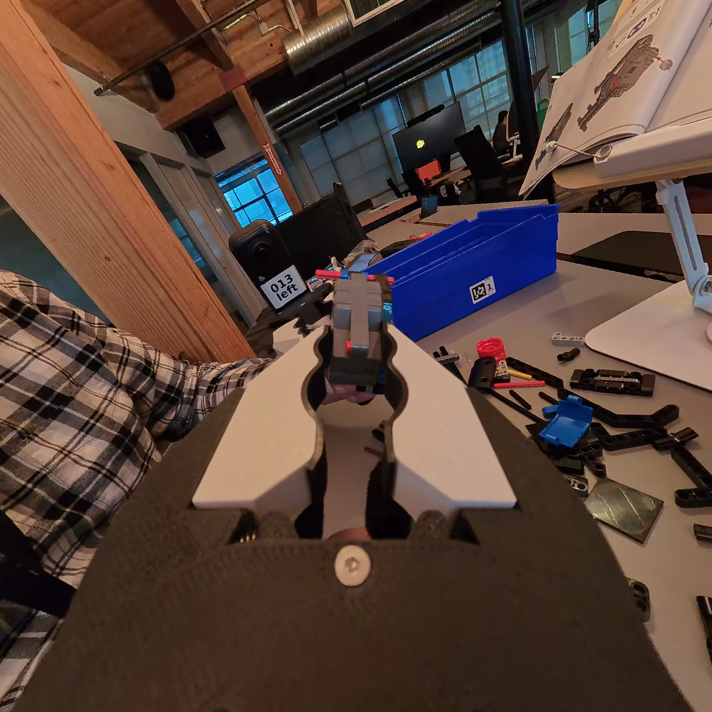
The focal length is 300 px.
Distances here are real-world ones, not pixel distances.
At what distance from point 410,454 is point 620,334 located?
358 millimetres

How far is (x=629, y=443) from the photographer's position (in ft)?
0.72

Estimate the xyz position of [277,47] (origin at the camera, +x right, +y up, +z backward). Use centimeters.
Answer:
(-105.3, 412.3, -405.5)

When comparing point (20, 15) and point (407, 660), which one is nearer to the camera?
point (407, 660)

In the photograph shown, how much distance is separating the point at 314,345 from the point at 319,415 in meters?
0.33

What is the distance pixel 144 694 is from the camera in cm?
3.7

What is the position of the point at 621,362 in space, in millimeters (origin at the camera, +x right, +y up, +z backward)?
(254, -6, -289)

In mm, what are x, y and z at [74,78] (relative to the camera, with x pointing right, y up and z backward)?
(-2666, 2626, -2869)

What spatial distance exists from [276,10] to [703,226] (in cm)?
567.5

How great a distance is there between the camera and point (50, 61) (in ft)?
1.90

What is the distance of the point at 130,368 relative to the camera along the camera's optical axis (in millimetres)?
392

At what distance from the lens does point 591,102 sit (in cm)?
26.8

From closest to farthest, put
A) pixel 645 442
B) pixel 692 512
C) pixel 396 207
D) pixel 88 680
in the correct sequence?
pixel 88 680, pixel 692 512, pixel 645 442, pixel 396 207

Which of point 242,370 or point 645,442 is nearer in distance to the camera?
point 645,442

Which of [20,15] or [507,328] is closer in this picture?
[507,328]

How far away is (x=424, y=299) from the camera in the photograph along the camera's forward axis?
1.503ft

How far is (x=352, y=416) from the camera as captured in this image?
0.40 m

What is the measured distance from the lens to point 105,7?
2.91m

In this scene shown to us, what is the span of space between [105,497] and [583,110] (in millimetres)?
563

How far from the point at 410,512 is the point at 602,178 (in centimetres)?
33.0

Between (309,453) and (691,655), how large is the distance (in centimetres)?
20.8

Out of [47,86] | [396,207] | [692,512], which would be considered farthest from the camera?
[396,207]

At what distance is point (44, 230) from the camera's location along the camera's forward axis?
23.42 inches
